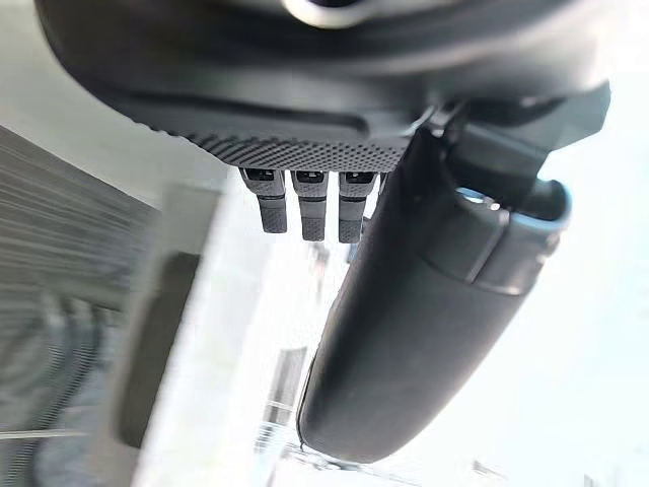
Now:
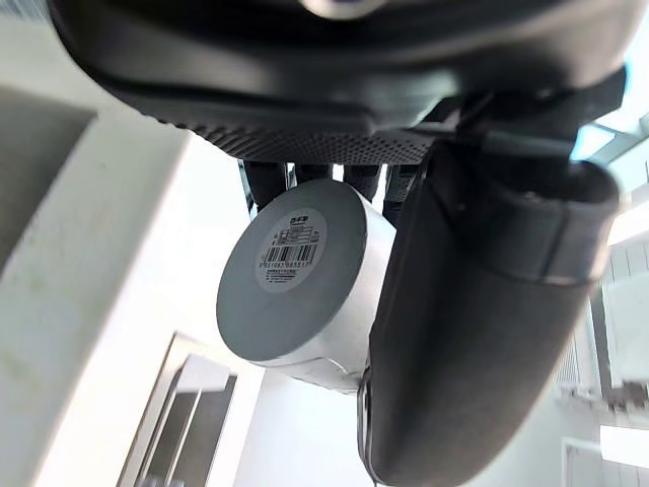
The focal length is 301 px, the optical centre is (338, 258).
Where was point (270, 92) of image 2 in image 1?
on the gripper
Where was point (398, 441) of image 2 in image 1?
on the gripper
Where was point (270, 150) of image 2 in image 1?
on the gripper
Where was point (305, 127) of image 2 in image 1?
on the gripper
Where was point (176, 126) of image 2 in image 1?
on the gripper
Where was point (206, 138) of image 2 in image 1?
on the gripper
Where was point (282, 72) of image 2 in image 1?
on the gripper
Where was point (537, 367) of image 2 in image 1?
on the gripper
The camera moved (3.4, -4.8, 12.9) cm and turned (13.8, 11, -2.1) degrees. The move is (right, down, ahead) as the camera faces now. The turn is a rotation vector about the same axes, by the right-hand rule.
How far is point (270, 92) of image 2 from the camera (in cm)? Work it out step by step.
Match in image 1: it moves with the camera, so can't triangulate
Estimated depth: about 4.8 cm
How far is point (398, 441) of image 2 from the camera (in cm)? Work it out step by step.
Match in image 1: it moves with the camera, so can't triangulate
Estimated depth: about 6.2 cm
